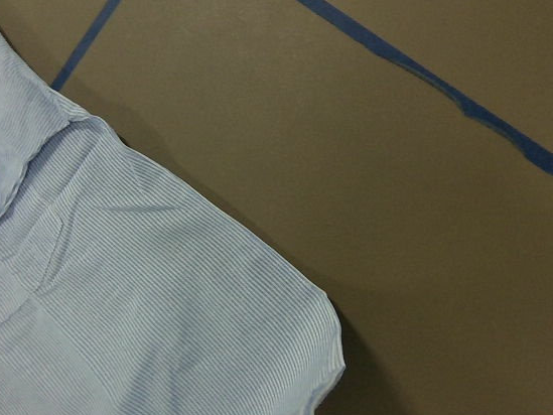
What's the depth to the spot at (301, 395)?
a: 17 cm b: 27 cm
b
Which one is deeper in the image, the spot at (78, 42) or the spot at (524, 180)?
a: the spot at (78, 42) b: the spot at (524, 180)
a
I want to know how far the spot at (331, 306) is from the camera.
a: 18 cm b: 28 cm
b
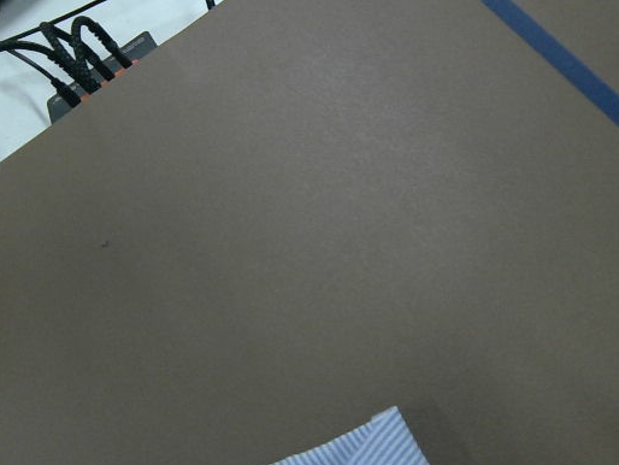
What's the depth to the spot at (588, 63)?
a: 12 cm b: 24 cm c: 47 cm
b
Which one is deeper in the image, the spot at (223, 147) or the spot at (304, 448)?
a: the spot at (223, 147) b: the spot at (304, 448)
a
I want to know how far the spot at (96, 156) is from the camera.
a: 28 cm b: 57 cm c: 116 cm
a
